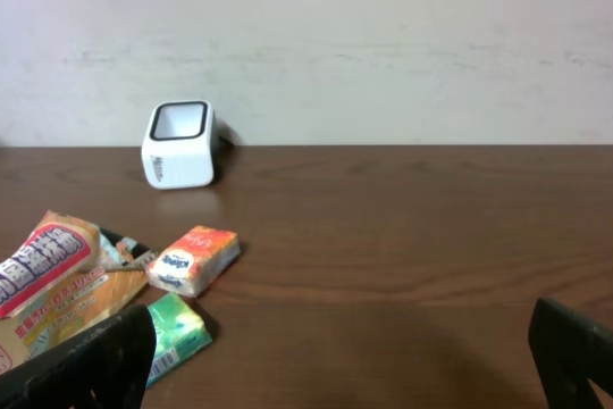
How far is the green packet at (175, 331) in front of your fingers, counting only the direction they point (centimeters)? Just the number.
12.9
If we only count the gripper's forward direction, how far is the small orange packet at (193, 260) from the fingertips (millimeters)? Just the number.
193
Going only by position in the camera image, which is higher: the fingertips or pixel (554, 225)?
pixel (554, 225)
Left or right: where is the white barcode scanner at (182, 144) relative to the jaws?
left
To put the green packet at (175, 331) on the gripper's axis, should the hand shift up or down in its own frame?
down
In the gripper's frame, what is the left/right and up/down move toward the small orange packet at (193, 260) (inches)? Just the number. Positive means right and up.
(-4.9, -4.1)
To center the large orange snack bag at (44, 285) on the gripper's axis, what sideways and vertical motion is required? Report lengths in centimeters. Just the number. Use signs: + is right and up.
(-20.6, -8.9)
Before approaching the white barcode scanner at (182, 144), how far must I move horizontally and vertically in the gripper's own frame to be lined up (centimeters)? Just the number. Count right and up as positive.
(-19.8, -5.5)
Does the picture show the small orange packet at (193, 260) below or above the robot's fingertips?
above
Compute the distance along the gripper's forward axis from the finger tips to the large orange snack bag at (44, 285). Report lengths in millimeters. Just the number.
136
